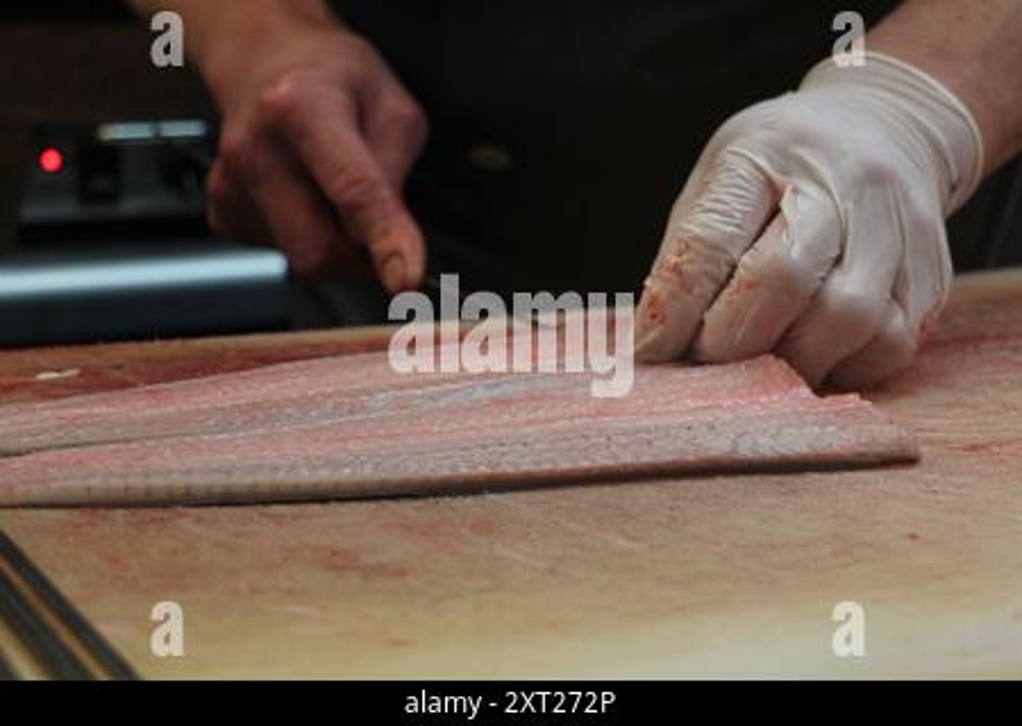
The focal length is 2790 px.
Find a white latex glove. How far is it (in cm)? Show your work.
Location: (818, 228)
Endpoints: (641, 359), (955, 100)
Span in the image = √((955 - 641)² + (359 - 100)²) = 407 px
Real span ≈ 15.5 cm
Depth = focal length · real span / span in the image = 2790 · 15.5 / 407 = 106.3 cm
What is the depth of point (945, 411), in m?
1.05
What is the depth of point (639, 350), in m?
1.07
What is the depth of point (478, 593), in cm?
86.5
